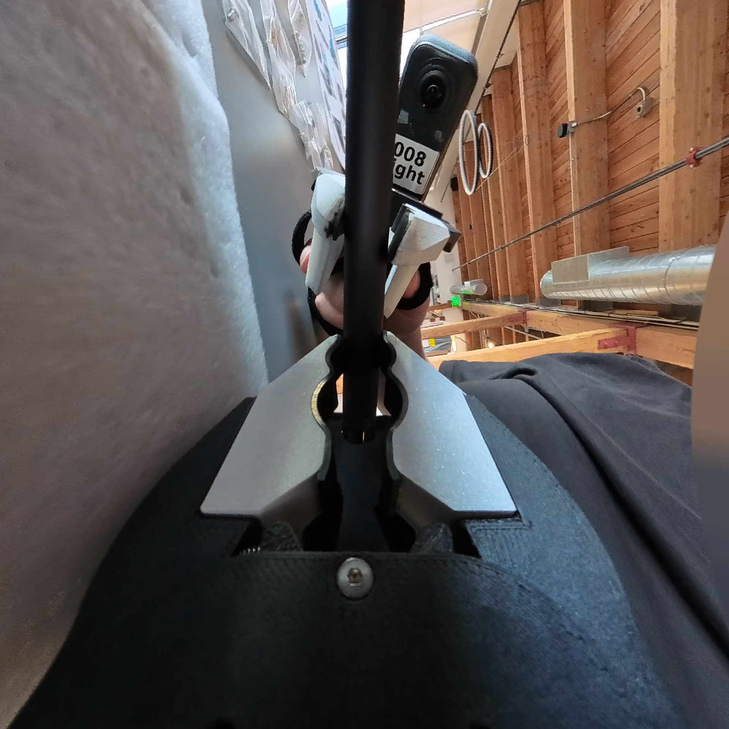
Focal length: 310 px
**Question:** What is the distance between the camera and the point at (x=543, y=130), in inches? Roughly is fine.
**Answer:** 167 in

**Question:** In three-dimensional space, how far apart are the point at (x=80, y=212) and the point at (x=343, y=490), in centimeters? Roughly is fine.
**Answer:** 18 cm

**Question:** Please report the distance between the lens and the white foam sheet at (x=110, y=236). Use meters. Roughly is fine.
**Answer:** 0.08 m

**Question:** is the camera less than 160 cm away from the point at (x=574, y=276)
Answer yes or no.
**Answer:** No

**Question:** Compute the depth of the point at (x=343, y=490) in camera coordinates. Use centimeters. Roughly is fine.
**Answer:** 19 cm

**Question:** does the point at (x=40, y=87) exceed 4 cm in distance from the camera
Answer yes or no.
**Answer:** Yes

